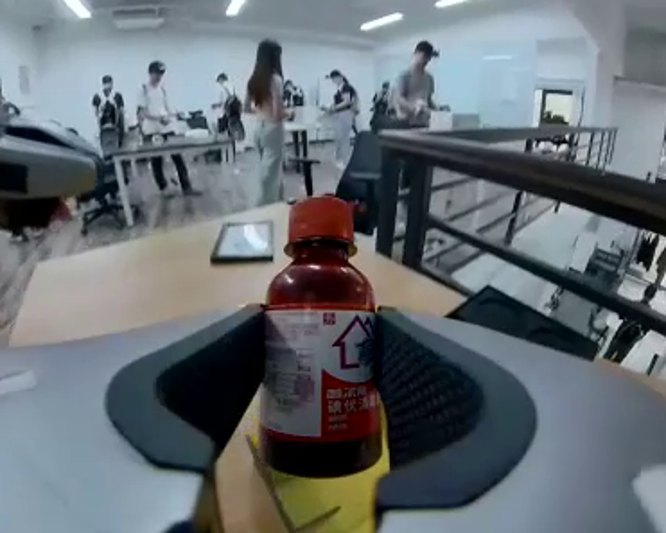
The bottle at x=322, y=352 is how far from the camera in meters?
0.10 m.
What's the front-to-back distance from the surface at x=523, y=239 to the surface at x=397, y=2, relative to the camera in meters?
1.99 m.
Could you estimate how far the surface at x=182, y=9 is from the camera in meters?
3.40 m.
